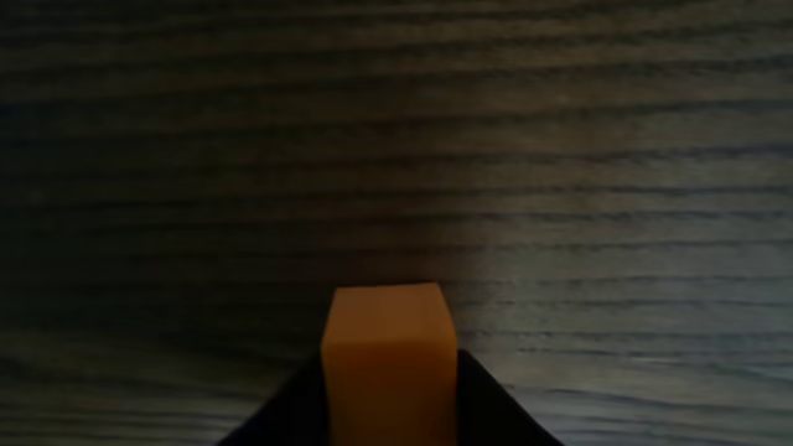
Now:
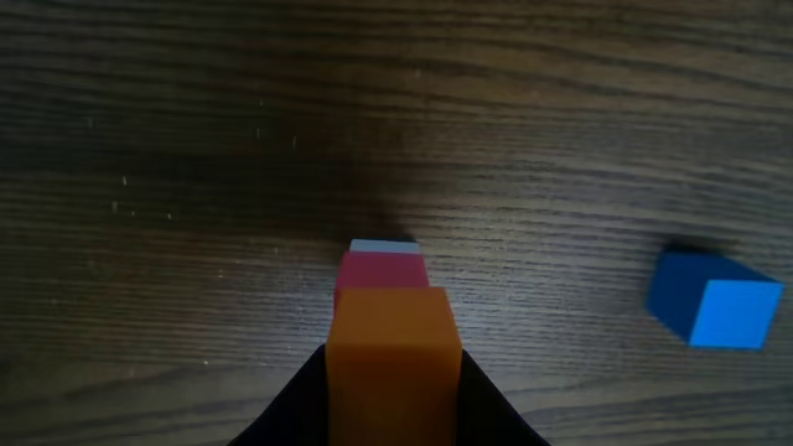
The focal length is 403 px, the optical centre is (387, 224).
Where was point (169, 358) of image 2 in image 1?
out of view
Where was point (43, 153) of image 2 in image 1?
out of view
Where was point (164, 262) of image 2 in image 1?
out of view
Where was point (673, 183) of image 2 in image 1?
out of view
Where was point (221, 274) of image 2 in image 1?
out of view
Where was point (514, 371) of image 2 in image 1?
out of view
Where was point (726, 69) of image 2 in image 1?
out of view
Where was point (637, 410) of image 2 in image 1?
out of view
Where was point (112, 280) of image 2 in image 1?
out of view
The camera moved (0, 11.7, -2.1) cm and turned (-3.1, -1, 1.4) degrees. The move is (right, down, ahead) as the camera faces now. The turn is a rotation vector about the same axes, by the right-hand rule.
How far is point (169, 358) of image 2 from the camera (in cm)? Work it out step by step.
Match in image 1: out of view, so can't triangulate
Depth ≈ 16.9 cm
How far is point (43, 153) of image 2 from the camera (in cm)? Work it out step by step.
Match in image 1: out of view, so can't triangulate
Depth ≈ 14.4 cm
